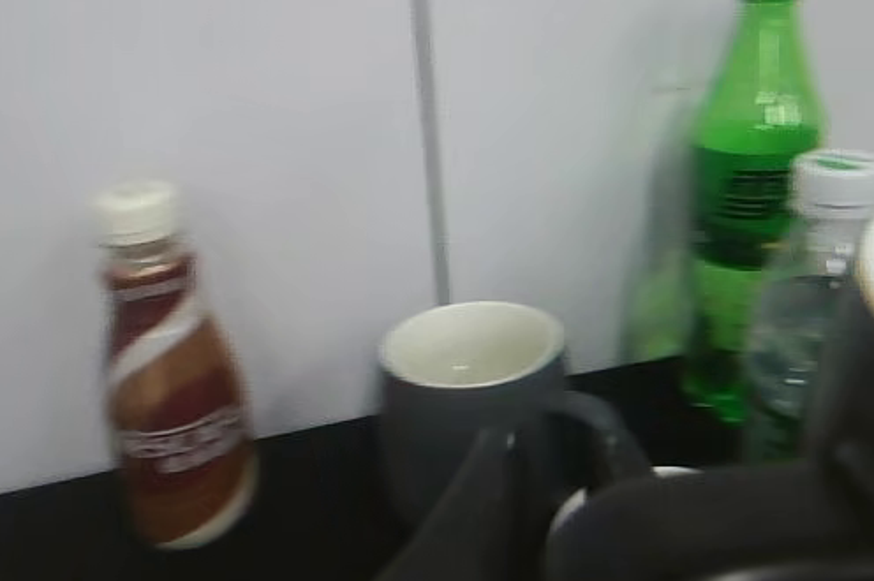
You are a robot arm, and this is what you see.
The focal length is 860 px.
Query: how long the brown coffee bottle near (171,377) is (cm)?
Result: 15.8
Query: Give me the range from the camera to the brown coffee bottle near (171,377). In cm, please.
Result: 36.1
